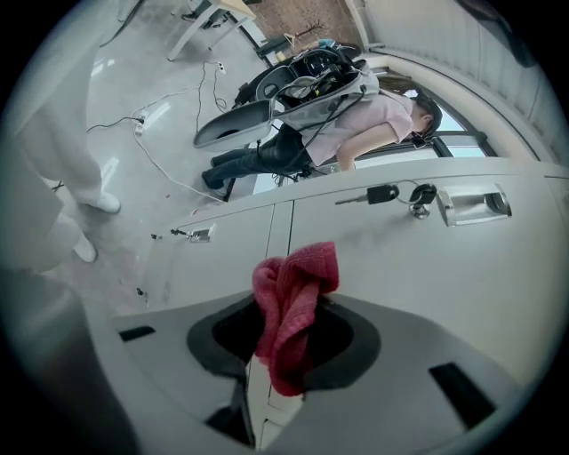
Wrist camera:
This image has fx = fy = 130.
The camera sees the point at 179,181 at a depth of 82.9 cm.
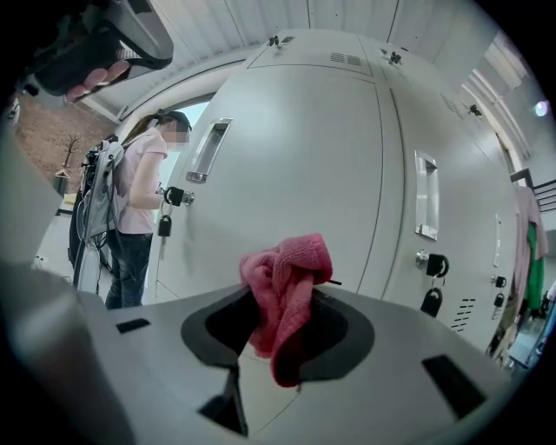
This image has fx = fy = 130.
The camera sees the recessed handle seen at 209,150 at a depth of 16.1 cm.
